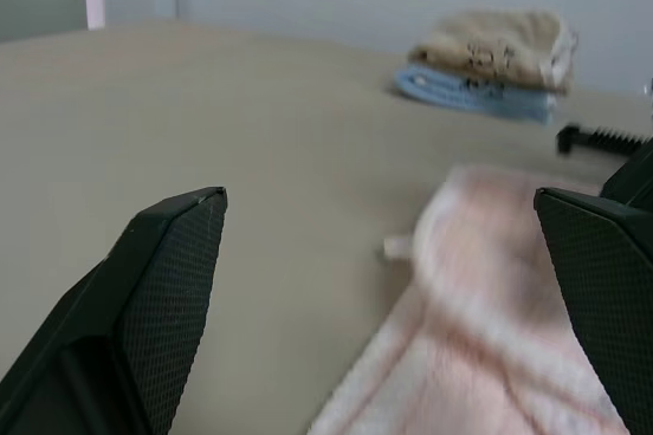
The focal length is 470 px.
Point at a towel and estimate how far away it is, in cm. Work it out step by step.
Location: (523, 50)
Edge pixels: (433, 31), (572, 56)
Size in pixels = √((572 − 433)² + (56 − 31)²) = 141 px
Actual size ≈ 13.3 cm
Depth = focal length × actual size / size in pixels = 470 × 13.3 / 141 = 44.3 cm
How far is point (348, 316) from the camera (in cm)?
18.2
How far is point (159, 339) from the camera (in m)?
0.07
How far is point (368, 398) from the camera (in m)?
0.15
